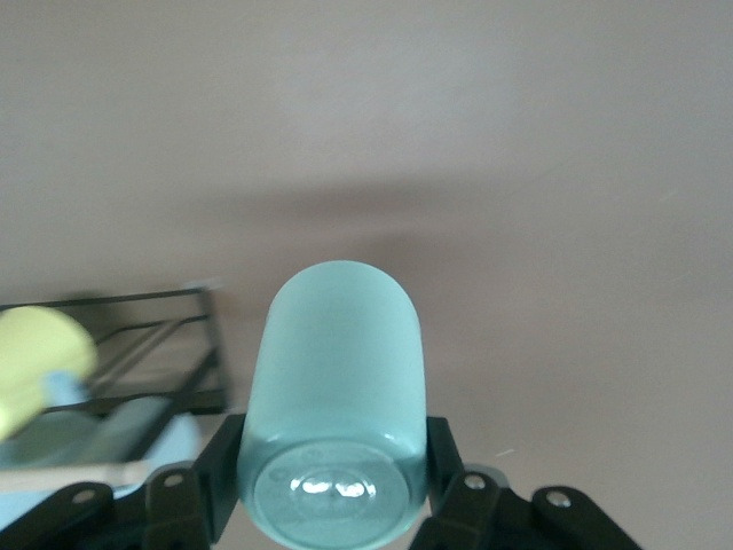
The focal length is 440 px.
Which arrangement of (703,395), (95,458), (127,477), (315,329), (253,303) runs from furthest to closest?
(703,395) → (253,303) → (95,458) → (127,477) → (315,329)

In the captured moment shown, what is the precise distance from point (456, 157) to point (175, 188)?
24.7cm

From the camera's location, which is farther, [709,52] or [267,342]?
[709,52]

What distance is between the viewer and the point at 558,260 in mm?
407

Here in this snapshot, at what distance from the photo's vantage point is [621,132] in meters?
0.373

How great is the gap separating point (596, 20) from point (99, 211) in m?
0.450

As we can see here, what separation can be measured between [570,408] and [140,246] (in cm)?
45.3

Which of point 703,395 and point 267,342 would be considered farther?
point 703,395

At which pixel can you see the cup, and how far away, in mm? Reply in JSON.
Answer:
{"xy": [335, 403], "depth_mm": 124}

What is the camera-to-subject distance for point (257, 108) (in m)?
0.369

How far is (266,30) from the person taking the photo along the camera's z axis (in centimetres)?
35.2

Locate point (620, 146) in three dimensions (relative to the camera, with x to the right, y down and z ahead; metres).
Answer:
(0.215, -0.112, 0.376)

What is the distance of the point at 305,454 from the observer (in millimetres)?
119

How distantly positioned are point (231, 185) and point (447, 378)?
277 millimetres

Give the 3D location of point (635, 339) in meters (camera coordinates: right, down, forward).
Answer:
(0.261, 0.062, 0.432)

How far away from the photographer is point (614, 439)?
0.467 m

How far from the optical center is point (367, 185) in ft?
1.275

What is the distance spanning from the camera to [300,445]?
11.8 cm
